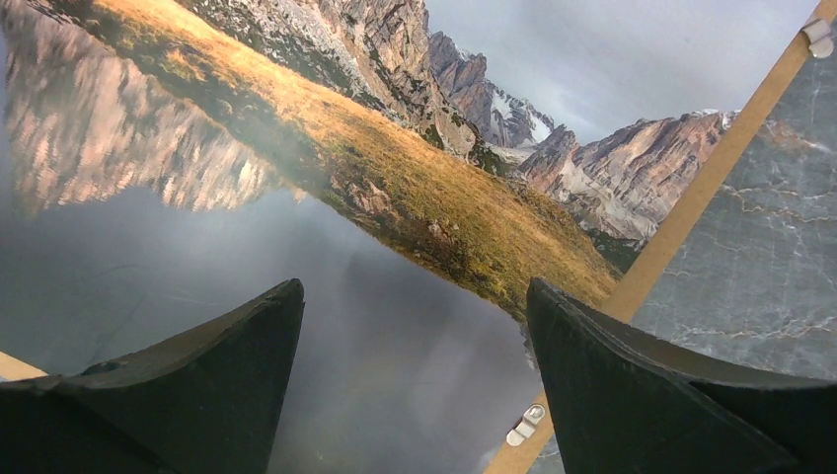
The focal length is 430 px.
Seen from the wrist camera, the brown backing board at pixel (754, 114) is offset from the fingertips by 13.4cm to the right.
From the fingertips, the distance to the metal clip at pixel (817, 29) comes to 17.7cm.
Only counting the approach direction, the brown backing board at pixel (754, 114) is forward of the fingertip plane by 6.1cm.
